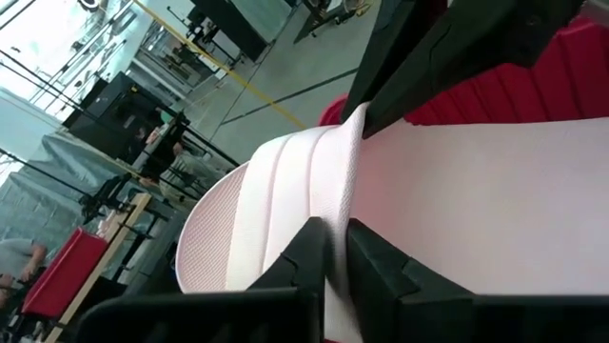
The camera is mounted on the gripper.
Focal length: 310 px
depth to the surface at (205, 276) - 0.18 metres
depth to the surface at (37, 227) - 3.12 metres
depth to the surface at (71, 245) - 2.14 metres
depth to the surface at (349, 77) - 3.37 metres
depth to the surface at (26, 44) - 4.08 metres
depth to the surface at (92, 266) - 2.20 metres
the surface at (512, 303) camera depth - 0.04 metres
